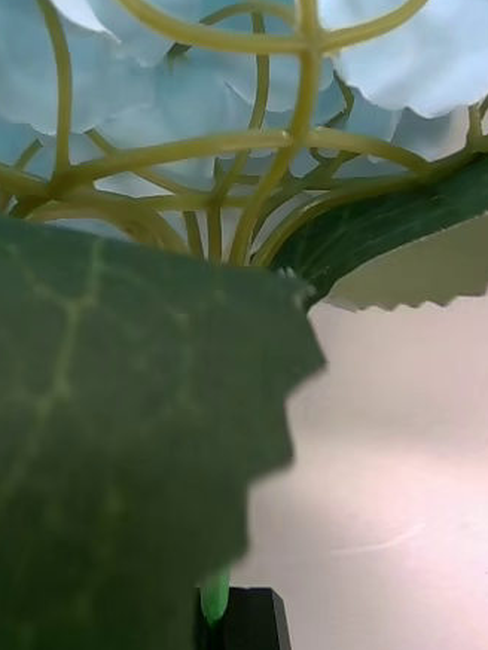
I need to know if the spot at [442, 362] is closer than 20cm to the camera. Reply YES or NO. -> YES
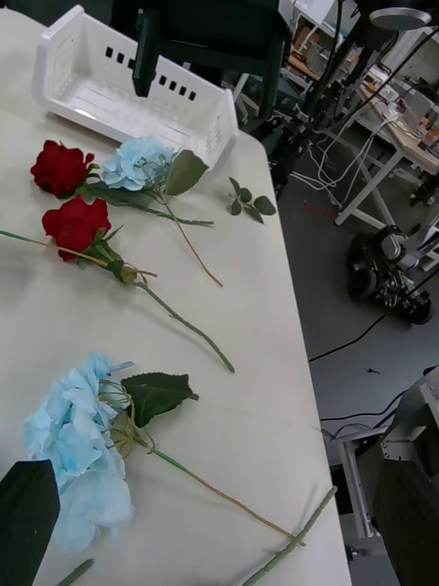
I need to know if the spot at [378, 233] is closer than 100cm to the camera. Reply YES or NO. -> NO
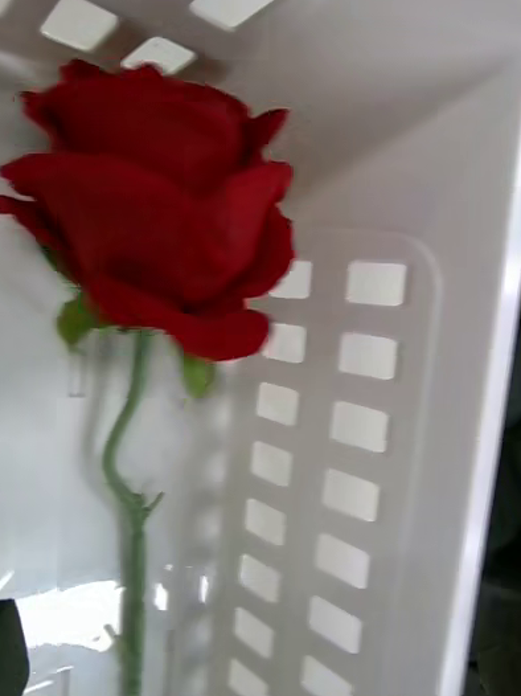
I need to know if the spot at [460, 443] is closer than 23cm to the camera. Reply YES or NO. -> YES
